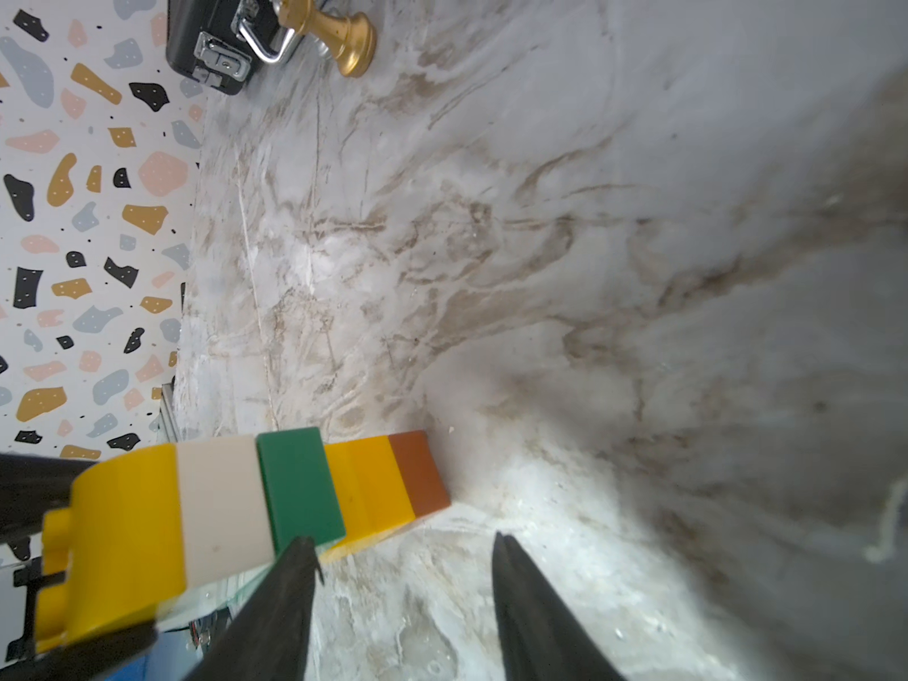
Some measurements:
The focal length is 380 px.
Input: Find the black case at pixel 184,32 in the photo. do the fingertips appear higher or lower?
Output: Lower.
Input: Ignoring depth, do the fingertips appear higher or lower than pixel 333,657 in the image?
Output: Higher.
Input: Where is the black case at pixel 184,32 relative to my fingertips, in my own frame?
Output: 7.0 inches left, 6.1 inches up, 12.1 inches forward.
